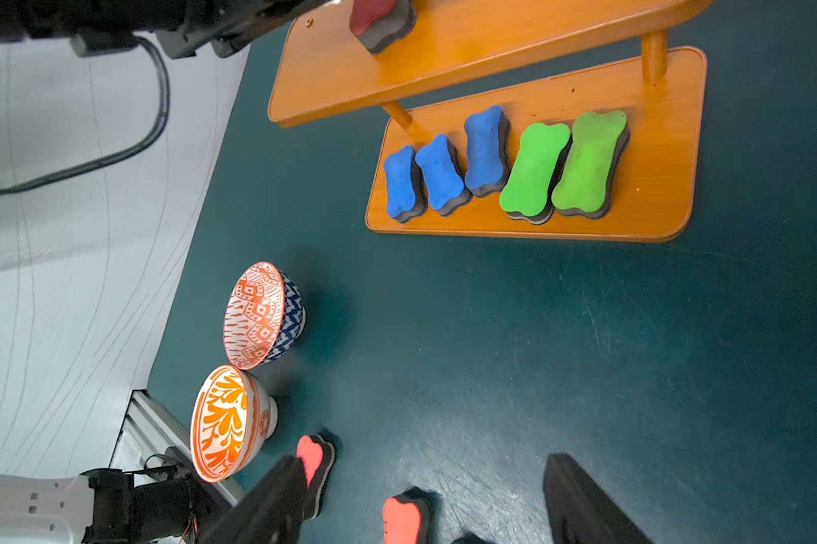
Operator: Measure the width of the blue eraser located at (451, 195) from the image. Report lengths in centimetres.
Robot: 3.5 centimetres
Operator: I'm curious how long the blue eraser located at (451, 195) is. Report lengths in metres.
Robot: 0.069 metres
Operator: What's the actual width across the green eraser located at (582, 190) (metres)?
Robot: 0.034 metres
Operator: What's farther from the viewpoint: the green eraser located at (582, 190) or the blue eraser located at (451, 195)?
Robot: The blue eraser
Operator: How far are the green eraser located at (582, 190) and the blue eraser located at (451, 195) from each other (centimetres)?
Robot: 11.0 centimetres
